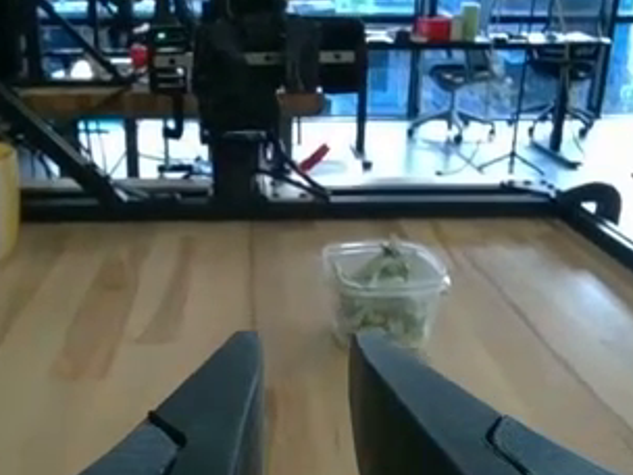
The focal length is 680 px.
the spot at (365, 442)-to-spot at (613, 251) depth gap: 585 mm.
the spot at (21, 373) depth from viewpoint: 439 mm.
estimated depth of the spot at (498, 448): 71 mm.
Euclidean the spot at (307, 215)–the spot at (365, 442): 672 mm.
the spot at (136, 334) distance from viewpoint: 500 mm.
3D dist the spot at (21, 373) to the spot at (136, 334): 89 mm.
the spot at (307, 215) z distance from camera: 769 mm.
